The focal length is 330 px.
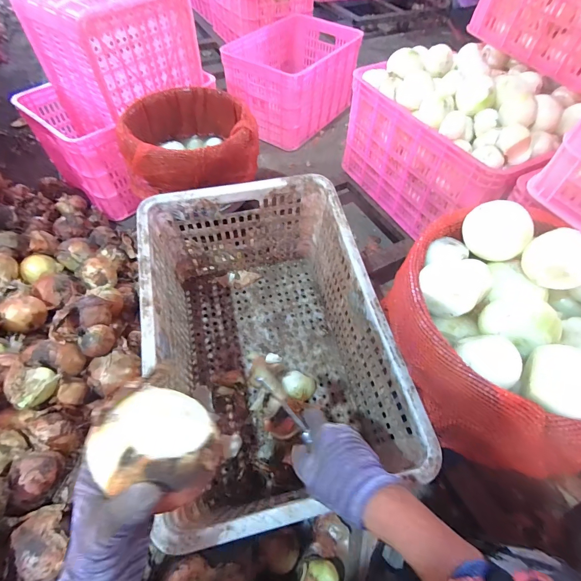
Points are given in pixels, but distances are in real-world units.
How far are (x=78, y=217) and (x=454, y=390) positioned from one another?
3.266ft

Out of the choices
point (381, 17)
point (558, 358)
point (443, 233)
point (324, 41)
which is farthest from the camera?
point (381, 17)

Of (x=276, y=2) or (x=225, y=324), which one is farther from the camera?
(x=276, y=2)

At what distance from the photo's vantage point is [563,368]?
34.9 centimetres

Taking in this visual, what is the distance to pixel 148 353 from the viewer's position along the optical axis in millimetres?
470

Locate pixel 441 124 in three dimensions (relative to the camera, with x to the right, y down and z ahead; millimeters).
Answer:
(334, -367, 742)

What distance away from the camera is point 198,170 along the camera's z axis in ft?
2.582

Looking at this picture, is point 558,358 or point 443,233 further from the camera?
point 443,233

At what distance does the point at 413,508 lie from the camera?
0.300m

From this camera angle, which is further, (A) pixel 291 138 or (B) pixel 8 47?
(B) pixel 8 47

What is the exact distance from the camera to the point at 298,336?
30.13 inches

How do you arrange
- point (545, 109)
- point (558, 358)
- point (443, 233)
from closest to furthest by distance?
point (558, 358), point (443, 233), point (545, 109)

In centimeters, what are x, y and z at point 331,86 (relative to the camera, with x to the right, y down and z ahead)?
(16.4, -82.6, 135.3)

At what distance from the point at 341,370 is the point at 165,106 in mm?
810

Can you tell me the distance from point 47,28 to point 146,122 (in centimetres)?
35.9

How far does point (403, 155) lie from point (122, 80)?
2.576 ft

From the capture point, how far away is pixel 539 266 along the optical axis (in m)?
0.413

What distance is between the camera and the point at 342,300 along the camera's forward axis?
2.137ft

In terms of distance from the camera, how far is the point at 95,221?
1.026 m

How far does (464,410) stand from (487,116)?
0.666 meters

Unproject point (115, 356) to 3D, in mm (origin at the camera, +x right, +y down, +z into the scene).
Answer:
(-353, 133, 674)

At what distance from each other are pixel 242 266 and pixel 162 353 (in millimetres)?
374

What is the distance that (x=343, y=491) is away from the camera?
0.312m
